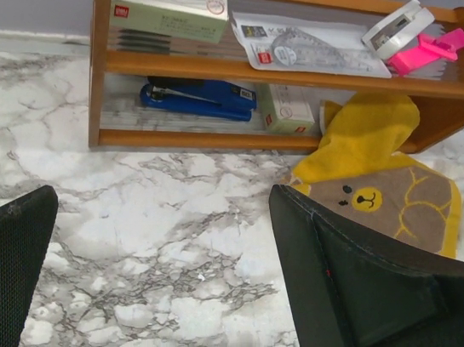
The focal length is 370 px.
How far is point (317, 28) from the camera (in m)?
0.41
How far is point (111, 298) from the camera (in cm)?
38.0
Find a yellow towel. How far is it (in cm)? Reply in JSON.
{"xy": [358, 177], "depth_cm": 46.1}
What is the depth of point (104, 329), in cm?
36.4
